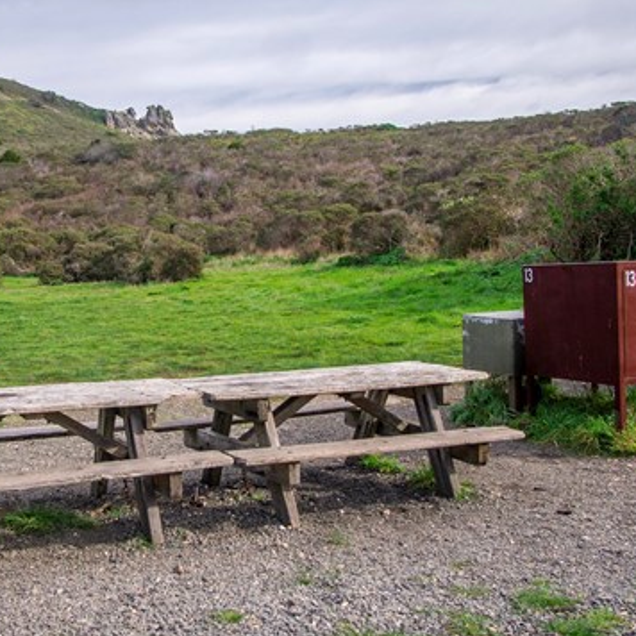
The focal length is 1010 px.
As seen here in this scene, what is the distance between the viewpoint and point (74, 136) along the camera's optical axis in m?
67.8

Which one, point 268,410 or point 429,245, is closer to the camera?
point 268,410

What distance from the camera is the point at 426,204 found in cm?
3031

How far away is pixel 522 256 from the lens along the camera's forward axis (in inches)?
713

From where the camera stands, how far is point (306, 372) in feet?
22.6

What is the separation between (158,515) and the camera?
5.52 metres

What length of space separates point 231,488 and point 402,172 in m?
34.4

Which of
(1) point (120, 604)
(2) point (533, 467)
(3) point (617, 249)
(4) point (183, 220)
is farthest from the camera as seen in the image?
(4) point (183, 220)

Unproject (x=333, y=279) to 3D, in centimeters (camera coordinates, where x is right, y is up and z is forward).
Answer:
(31, 81, 2121)

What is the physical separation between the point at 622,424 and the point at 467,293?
9032mm

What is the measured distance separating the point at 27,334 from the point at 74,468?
32.4 feet

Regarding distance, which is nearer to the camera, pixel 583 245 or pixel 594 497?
pixel 594 497

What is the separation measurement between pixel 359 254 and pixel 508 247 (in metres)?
6.30

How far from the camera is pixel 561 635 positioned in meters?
4.05

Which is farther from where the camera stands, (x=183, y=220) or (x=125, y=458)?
(x=183, y=220)

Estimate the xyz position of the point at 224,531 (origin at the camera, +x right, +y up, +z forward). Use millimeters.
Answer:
(-535, -1212, 5732)

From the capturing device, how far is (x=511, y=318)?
27.4 feet

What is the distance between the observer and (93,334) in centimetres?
1460

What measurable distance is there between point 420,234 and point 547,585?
19.7 meters

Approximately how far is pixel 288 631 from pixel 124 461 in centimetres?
164

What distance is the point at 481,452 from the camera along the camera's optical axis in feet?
20.7

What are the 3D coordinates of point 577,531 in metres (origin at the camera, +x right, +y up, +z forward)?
(1.41, -1.16, 5.59)

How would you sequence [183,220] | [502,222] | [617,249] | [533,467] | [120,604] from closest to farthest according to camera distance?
[120,604]
[533,467]
[617,249]
[502,222]
[183,220]
